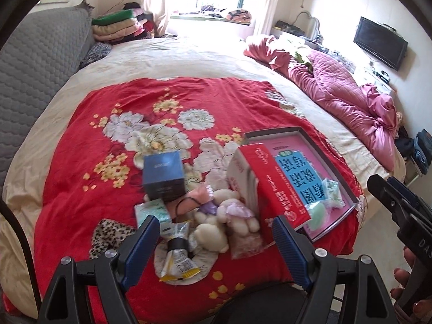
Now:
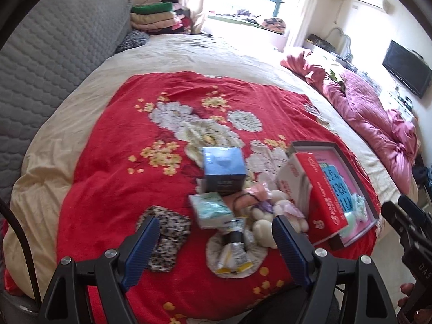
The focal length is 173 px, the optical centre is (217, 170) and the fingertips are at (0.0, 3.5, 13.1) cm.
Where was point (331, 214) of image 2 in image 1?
[284, 210]
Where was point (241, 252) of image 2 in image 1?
[183, 259]
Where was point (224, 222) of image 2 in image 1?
[163, 230]
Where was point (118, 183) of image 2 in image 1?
[75, 201]
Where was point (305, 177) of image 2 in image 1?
[250, 171]
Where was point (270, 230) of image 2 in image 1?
[213, 234]
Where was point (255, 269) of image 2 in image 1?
[205, 275]
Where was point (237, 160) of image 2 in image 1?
[176, 164]
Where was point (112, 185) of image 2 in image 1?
[71, 204]
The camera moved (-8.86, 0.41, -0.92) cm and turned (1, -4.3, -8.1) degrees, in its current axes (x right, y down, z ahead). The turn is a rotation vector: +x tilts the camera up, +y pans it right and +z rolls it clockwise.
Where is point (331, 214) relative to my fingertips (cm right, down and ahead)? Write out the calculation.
Match in image 1: (284, 210)
Lens distortion: too large to triangulate
Depth by eye ~ 25.1 cm
Right of the camera ~ 20.2 cm
Down from the camera ~ 7.8 cm
Offset = (right, down, depth) - fingertips = (20.2, 7.8, 25.1) - (0.0, 3.5, 13.1) = (20.2, 4.3, 12.0) cm
Between the fingers? no
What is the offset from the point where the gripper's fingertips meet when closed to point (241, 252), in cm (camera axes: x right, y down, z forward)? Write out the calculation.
Match in image 1: (183, 259)
Lens distortion: too large to triangulate
Depth by eye ~ 24.0 cm
Right of the camera ~ 3.6 cm
Down from the camera ~ 12.4 cm
Offset = (right, down, depth) - fingertips = (3.6, 12.4, 24.0) - (0.0, 3.5, 13.1) = (3.6, 8.9, 10.9) cm
Between the fingers? no
